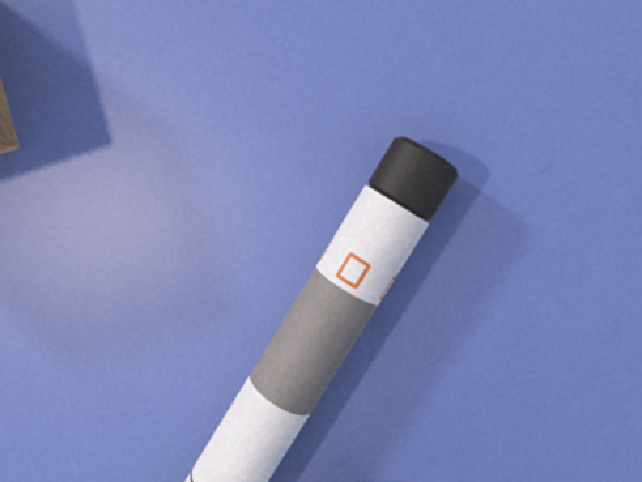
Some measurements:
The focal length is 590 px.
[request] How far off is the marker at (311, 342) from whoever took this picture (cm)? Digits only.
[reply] 11.3
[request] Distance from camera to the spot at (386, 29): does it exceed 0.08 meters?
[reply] yes
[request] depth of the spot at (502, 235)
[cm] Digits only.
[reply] 12.0
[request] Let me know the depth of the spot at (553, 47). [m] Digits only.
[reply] 0.117
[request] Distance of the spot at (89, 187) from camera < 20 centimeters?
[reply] yes
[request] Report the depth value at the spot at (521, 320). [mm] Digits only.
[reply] 120
